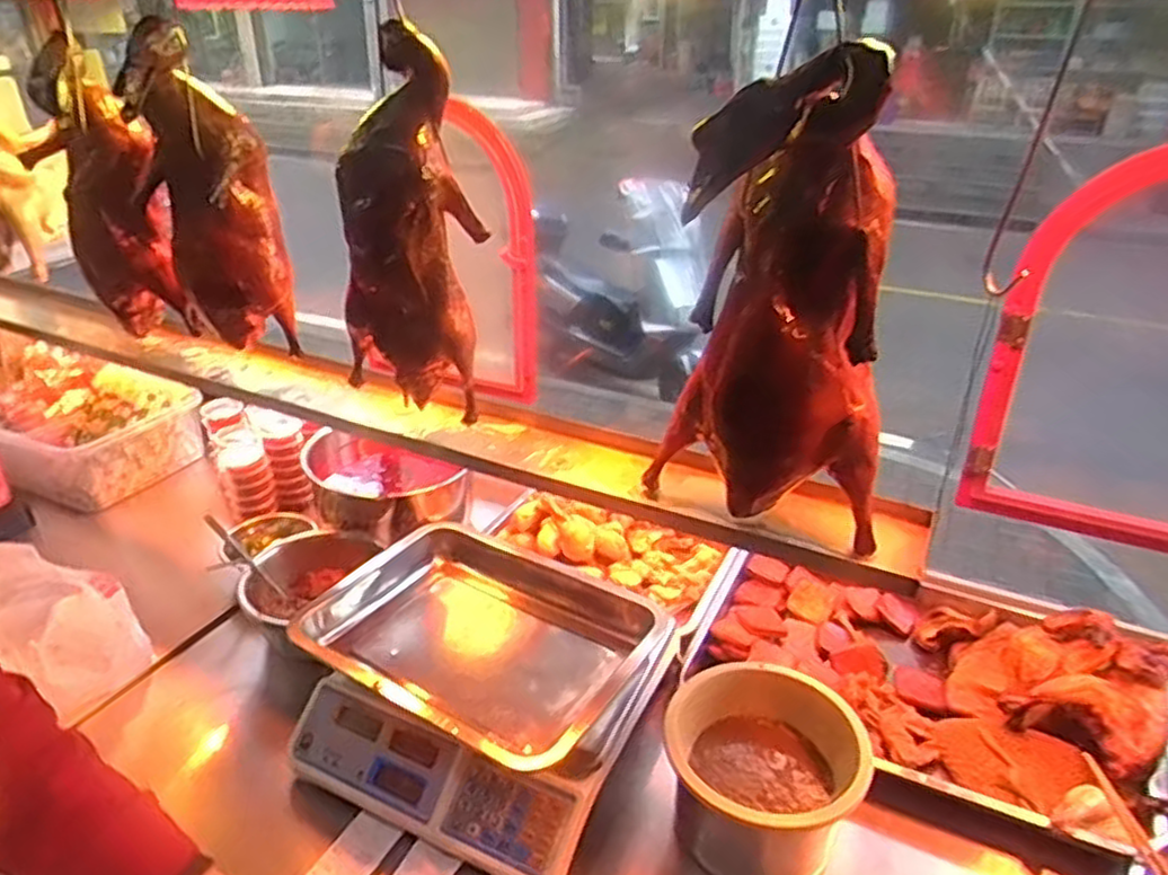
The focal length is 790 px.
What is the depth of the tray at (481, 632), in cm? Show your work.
Edges: (324, 595), (596, 747)
Physical span ≈ 35.7 cm
Span in the image = √((596 - 324)² + (747 - 595)²) = 312 px
Depth = focal length · physical span / span in the image = 790 · 35.7 / 312 = 90.4 cm
